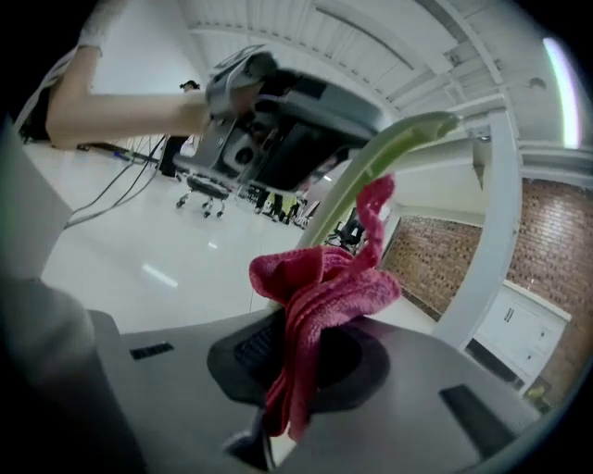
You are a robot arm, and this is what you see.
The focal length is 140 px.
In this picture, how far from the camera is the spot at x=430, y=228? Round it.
Approximately 188 centimeters
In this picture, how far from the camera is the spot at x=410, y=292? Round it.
Approximately 179 centimeters
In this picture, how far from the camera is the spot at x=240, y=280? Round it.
Approximately 49 centimeters
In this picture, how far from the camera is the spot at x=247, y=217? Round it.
Approximately 174 centimeters
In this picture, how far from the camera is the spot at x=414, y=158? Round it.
Approximately 35 centimeters
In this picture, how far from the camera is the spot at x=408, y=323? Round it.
Approximately 80 centimeters
